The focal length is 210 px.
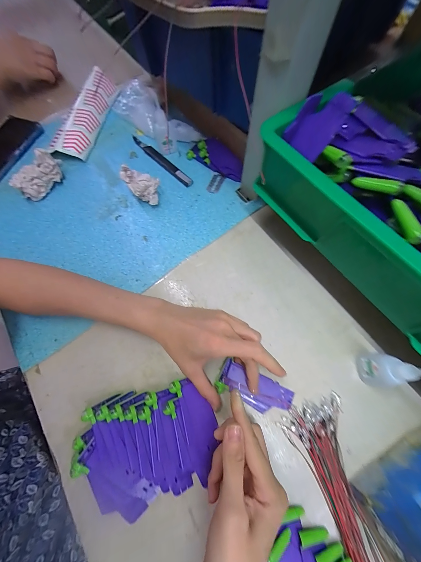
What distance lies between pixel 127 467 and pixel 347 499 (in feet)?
0.763

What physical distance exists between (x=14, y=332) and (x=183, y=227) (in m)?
0.277

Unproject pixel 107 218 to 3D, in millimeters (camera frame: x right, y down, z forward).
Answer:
(-170, -103, 341)

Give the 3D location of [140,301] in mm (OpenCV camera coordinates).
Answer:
(-87, 25, 257)

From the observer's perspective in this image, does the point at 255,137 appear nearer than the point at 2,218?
Yes

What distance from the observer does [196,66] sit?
0.269m

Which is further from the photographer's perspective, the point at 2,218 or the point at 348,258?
the point at 2,218

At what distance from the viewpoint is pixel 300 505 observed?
0.709 feet

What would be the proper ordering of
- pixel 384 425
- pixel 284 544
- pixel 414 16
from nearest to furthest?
1. pixel 284 544
2. pixel 384 425
3. pixel 414 16

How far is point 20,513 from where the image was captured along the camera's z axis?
249mm

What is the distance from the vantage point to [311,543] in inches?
7.90

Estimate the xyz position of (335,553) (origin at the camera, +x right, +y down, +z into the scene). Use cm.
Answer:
(12.1, 26.2, 19.9)

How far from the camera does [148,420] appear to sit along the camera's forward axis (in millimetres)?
230

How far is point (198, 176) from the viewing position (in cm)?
36.4

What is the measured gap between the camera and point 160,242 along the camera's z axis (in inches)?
12.78

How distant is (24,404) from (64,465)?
216mm

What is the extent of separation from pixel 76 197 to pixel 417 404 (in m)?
0.572

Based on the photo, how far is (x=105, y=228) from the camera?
0.335 metres

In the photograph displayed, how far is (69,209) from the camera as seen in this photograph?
0.349 meters

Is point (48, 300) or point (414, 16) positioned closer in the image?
point (48, 300)

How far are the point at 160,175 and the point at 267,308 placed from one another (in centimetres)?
29.7

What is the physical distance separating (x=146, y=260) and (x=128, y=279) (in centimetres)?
3.8

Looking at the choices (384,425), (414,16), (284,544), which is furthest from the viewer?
(414,16)
